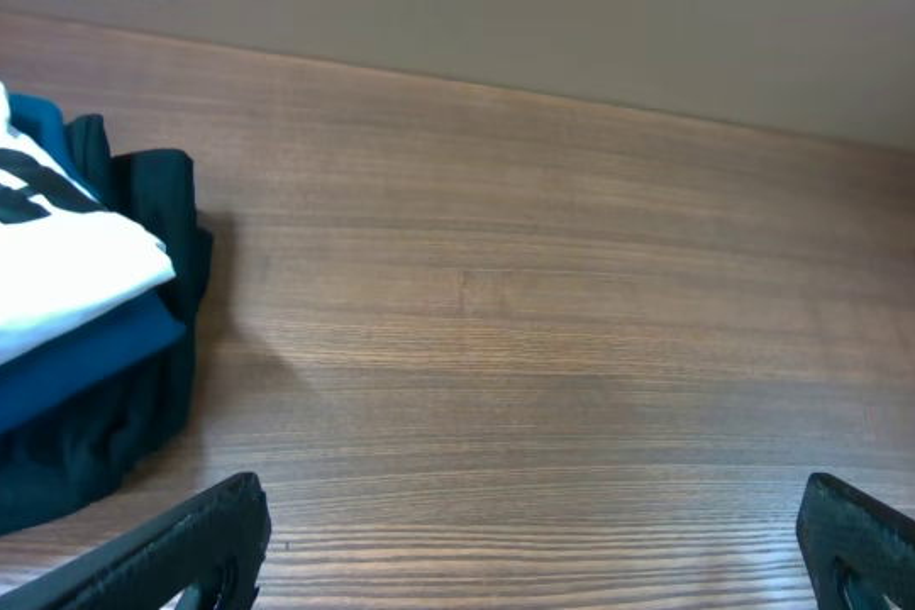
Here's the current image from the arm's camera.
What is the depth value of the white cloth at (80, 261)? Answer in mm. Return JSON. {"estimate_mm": 279}
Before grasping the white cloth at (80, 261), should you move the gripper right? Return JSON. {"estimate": false}
